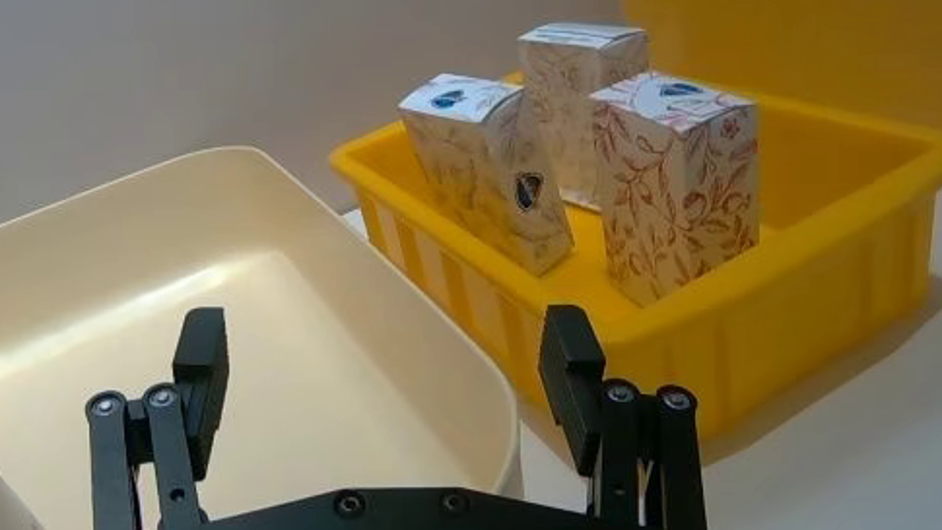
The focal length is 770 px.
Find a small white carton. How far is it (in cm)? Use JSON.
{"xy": [471, 125], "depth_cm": 34.8}
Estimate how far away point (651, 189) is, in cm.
30.9
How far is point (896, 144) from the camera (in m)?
0.301
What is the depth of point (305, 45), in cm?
48.7
